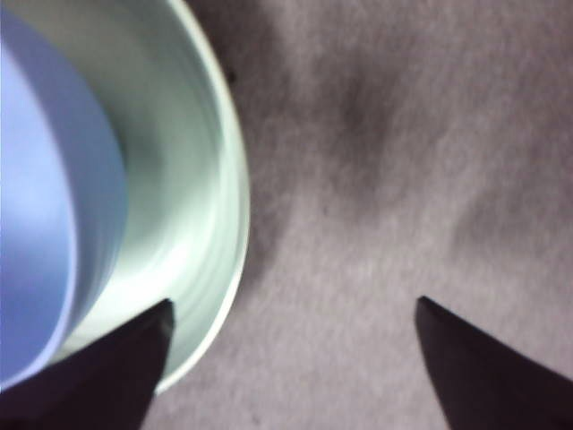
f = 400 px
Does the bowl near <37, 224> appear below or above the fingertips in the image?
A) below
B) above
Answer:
B
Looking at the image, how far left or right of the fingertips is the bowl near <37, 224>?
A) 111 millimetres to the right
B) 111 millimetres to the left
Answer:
B
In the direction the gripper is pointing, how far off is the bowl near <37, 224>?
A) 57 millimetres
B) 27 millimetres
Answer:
A
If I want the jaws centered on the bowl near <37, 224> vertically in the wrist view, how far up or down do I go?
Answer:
5 millimetres up.
